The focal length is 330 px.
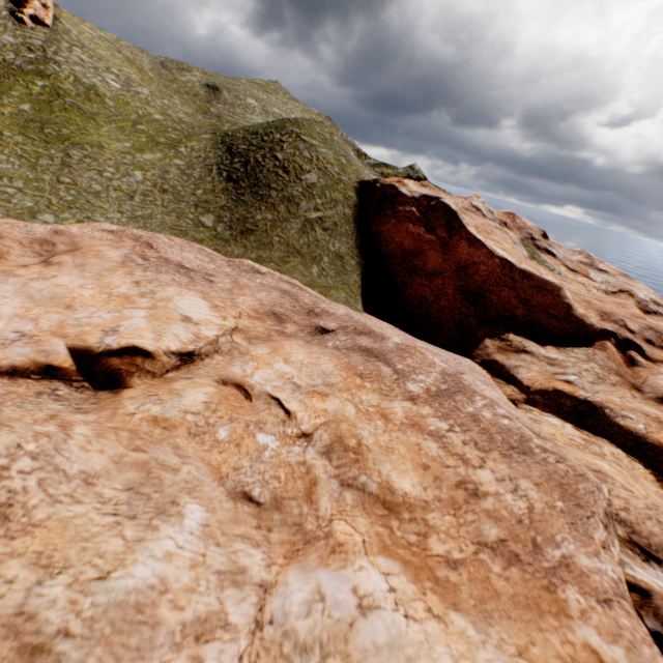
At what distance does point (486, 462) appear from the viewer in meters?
12.9

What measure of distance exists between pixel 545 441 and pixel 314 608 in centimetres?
1121

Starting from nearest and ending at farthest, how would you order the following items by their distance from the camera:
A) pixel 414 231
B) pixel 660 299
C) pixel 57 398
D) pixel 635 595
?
pixel 635 595 → pixel 57 398 → pixel 414 231 → pixel 660 299

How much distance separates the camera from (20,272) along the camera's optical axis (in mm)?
17250

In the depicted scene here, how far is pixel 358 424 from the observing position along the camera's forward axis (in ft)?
45.7

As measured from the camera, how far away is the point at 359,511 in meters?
11.2

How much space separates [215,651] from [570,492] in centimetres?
1224

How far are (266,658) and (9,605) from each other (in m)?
5.65

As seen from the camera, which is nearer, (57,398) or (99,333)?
(57,398)

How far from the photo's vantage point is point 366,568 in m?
9.67

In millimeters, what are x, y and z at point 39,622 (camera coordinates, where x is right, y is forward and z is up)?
(-6117, 6953, -6095)

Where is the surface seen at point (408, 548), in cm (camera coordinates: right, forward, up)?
(243, 1045, -684)

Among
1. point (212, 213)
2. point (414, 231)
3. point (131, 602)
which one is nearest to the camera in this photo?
point (131, 602)

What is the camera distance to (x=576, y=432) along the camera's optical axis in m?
20.3

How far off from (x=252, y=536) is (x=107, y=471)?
4937mm

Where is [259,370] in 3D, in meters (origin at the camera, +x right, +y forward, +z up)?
(-3.47, 16.00, -1.88)

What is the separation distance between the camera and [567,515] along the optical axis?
448 inches

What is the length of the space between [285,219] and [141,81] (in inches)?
1455

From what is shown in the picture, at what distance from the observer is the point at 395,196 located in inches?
1252

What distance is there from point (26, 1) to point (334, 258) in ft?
167

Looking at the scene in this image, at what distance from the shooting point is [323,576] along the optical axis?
942 centimetres

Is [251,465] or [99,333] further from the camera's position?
[99,333]

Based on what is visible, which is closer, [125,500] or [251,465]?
[125,500]
